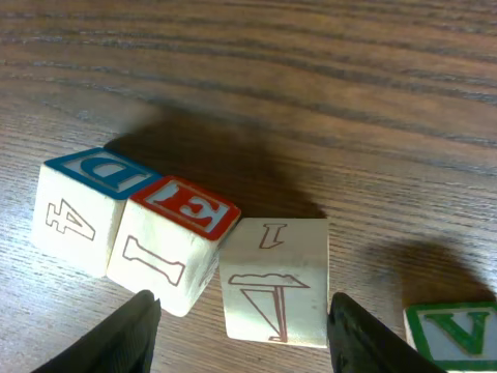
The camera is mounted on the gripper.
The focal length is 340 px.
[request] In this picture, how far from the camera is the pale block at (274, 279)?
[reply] 0.095 meters.
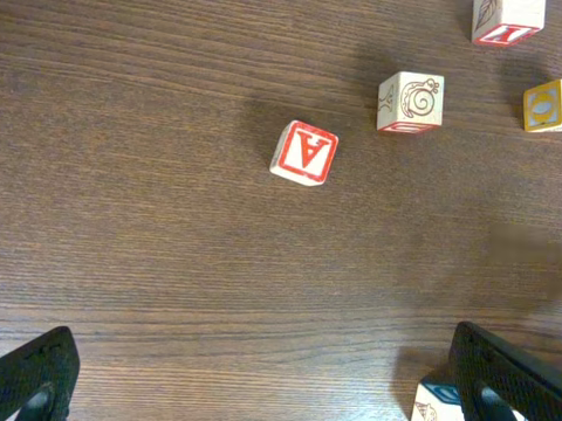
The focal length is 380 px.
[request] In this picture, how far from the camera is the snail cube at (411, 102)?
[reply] 0.232 meters.
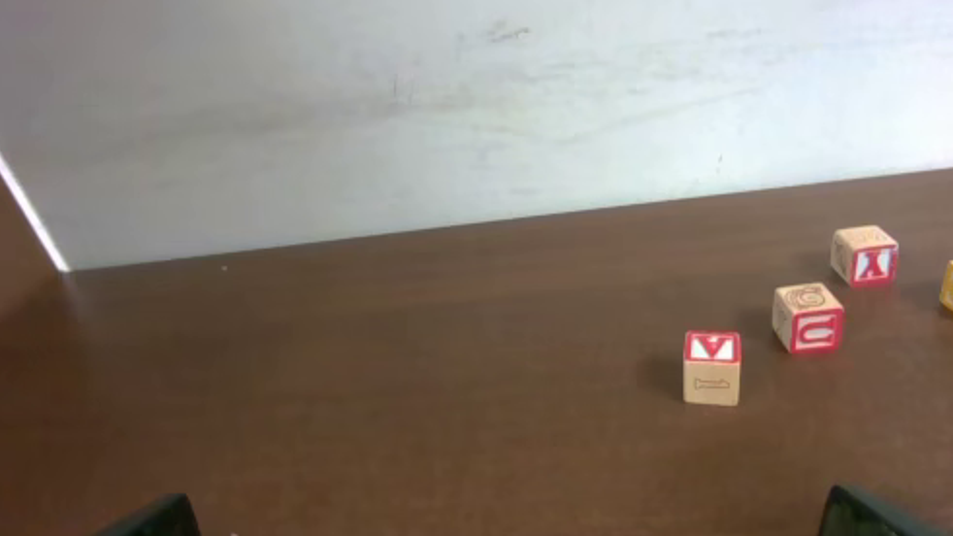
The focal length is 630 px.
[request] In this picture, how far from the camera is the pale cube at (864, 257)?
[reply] 0.432 meters.
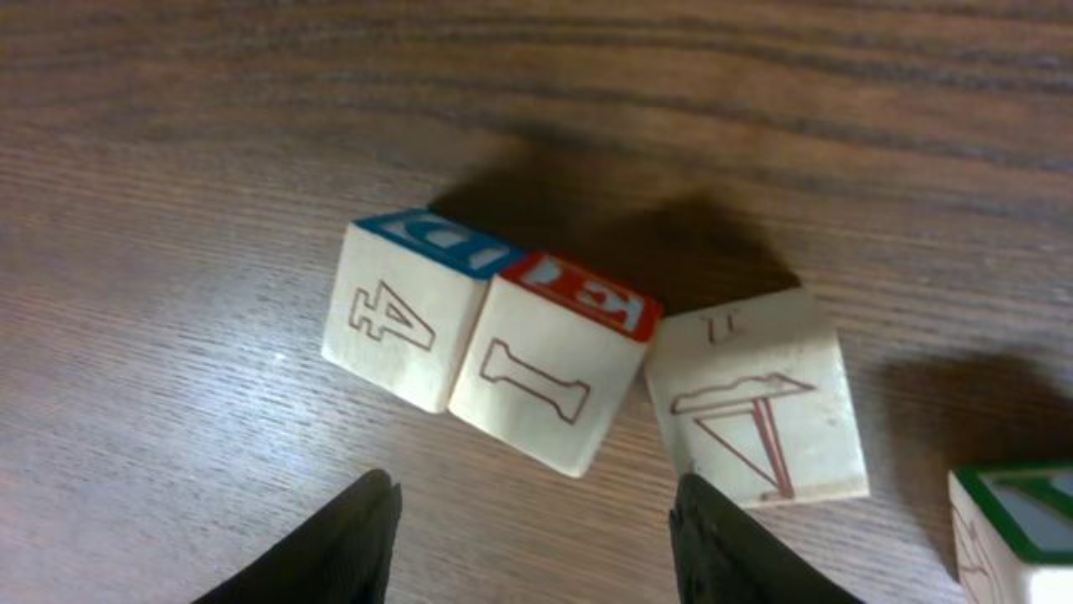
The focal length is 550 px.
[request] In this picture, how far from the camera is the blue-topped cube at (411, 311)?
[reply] 0.104 meters.
